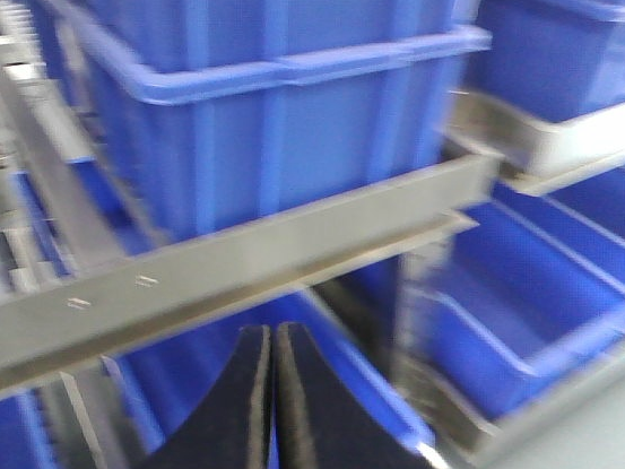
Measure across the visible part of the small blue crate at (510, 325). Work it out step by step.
True size ≈ 36.6 cm
Endpoints: (464, 392), (564, 250)
Apparent size = √((564 − 464)² + (392 − 250)²) = 174 px
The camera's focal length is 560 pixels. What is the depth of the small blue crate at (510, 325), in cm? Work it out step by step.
Depth = focal length × true size ÷ apparent size = 560 × 36.6 ÷ 174 = 117.8 cm
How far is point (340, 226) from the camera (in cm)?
59.4
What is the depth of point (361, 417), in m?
0.081
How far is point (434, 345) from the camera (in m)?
1.066
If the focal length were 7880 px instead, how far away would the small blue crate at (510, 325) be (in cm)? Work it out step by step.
Depth = focal length × true size ÷ apparent size = 7880 × 36.6 ÷ 174 = 1657.5 cm
